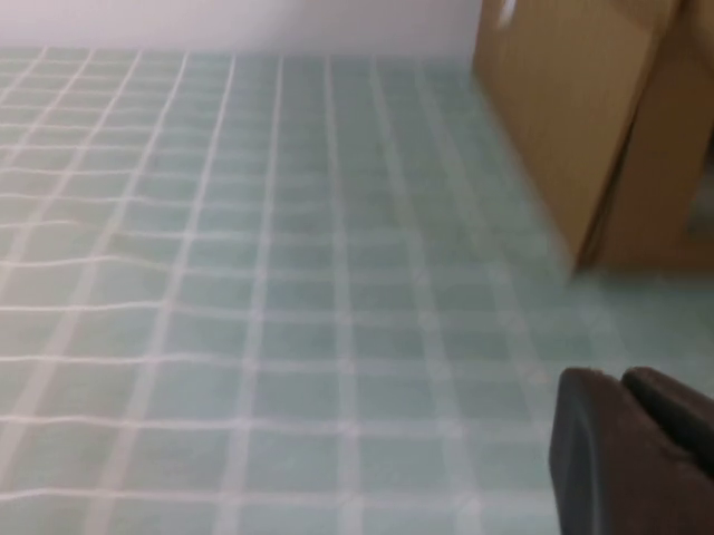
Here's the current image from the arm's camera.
Is the surface at x=693, y=404 or the surface at x=174, y=486 the nearer one?
surface at x=693, y=404

is the surface at x=148, y=447 further away than 50 centimeters from cam
Nope

Looking at this photo, what's the depth of the surface at x=200, y=36, in centimeters? Number only.
67.5

Next: depth of the surface at x=167, y=505 minus depth of the surface at x=580, y=388. (in centimeters) Number only.
15.8

